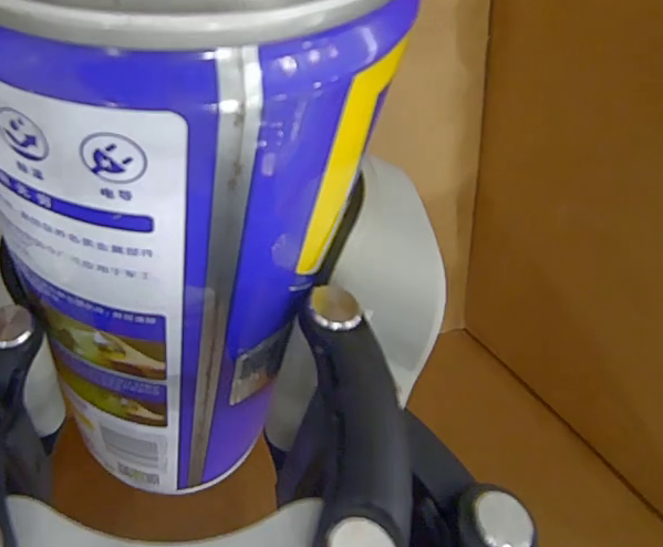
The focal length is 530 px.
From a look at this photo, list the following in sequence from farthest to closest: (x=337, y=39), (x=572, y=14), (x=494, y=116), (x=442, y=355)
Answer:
1. (x=442, y=355)
2. (x=494, y=116)
3. (x=572, y=14)
4. (x=337, y=39)

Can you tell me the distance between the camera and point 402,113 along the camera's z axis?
0.234m

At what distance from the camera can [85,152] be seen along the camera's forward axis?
2.12 inches

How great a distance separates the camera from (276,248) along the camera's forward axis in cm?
7.6

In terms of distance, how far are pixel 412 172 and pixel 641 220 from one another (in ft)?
0.293

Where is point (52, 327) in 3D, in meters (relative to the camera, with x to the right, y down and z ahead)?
(-0.048, 0.010, 0.085)

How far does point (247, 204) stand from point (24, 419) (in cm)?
5.1

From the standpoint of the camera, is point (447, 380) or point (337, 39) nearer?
point (337, 39)

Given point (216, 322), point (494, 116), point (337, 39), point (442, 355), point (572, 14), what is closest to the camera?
point (337, 39)

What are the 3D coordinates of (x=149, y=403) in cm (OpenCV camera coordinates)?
(-3.2, 2.4, 9.4)

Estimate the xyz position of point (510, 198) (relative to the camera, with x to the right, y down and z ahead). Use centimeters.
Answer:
(7.6, -3.3, 25.1)

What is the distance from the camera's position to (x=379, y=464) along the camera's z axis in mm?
76

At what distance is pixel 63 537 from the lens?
0.196 feet

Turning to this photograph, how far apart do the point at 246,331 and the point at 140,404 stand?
2.6 centimetres

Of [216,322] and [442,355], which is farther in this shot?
[442,355]

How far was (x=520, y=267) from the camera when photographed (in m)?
0.259

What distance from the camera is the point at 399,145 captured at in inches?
9.51

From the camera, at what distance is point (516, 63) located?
0.223m

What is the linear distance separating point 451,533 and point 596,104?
166 mm

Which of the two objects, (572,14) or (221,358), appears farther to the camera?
(572,14)

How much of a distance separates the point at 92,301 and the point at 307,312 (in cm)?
3.5

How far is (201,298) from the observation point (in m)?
0.076

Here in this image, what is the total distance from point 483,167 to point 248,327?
0.201m
